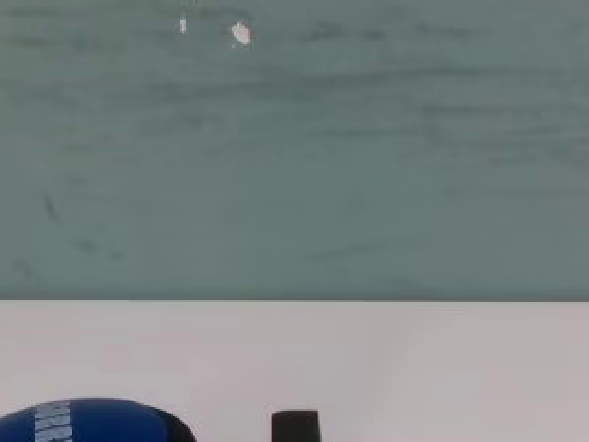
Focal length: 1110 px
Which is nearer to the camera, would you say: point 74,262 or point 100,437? point 100,437
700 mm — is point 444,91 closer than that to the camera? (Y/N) Y
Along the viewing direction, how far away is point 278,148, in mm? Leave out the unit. 501
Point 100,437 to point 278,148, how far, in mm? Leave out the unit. 213
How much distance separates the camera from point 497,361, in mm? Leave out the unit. 432
